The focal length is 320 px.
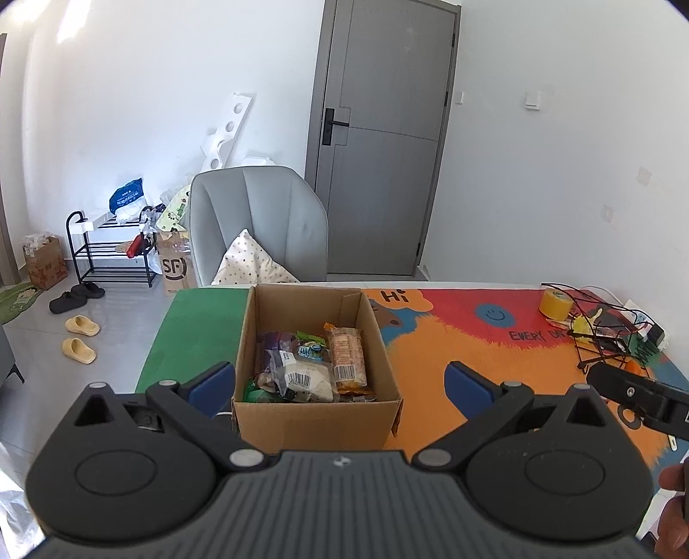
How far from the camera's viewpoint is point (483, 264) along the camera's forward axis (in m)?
1.54

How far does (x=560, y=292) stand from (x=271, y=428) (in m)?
0.72

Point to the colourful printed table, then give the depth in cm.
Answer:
(452, 344), 52.1 cm

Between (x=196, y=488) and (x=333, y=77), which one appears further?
(x=333, y=77)

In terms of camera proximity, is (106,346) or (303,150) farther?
(303,150)

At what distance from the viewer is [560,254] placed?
39.79 inches

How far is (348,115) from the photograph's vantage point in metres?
1.73

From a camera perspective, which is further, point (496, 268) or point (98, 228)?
point (98, 228)

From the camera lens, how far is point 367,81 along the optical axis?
1.64 m

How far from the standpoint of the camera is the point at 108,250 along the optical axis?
180.2 centimetres

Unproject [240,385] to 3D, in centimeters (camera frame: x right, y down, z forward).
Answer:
(-9.3, 9.1, 27.8)

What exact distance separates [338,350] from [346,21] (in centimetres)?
195.7

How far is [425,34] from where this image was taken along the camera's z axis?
1.50 meters

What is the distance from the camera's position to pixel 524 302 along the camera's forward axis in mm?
686

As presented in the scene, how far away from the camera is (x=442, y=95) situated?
1734 mm

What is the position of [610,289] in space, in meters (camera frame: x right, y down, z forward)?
(0.880, 0.003, 0.767)

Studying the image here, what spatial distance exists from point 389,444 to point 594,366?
1.564 feet

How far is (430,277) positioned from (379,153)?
906 mm
